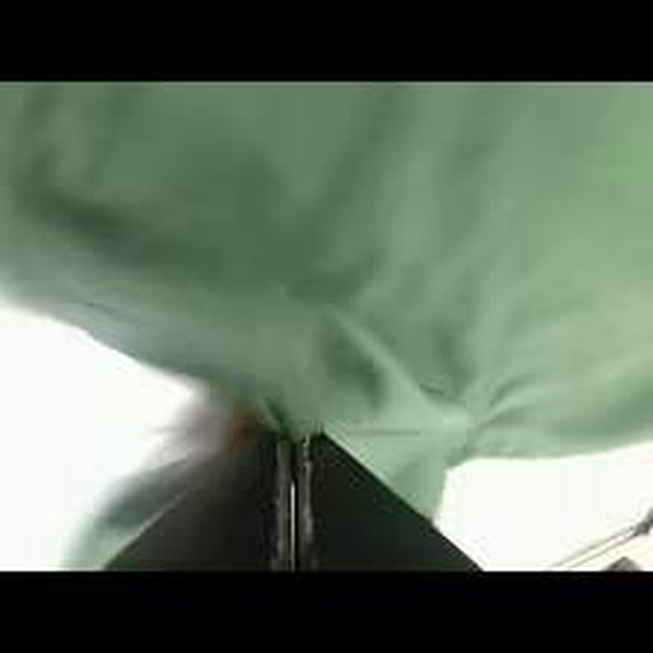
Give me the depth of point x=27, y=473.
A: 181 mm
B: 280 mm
A: 181 mm

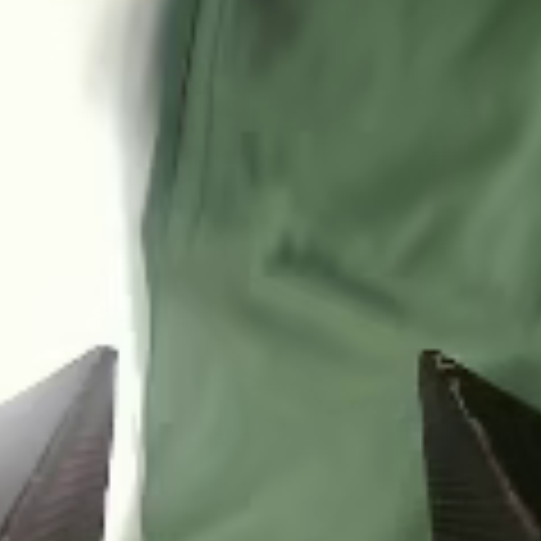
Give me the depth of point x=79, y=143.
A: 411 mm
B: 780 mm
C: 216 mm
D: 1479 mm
C: 216 mm

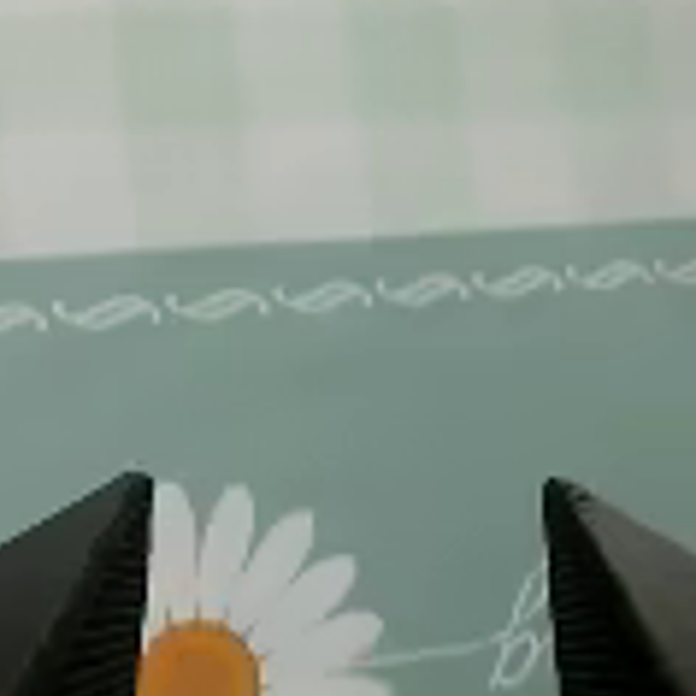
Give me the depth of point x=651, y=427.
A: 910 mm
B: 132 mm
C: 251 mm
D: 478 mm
D: 478 mm

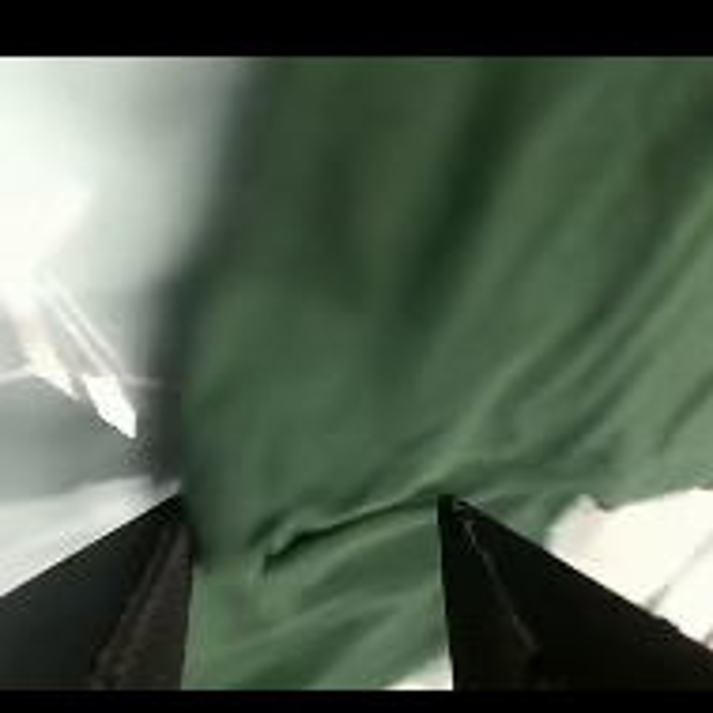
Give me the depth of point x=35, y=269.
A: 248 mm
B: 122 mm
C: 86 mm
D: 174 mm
B: 122 mm

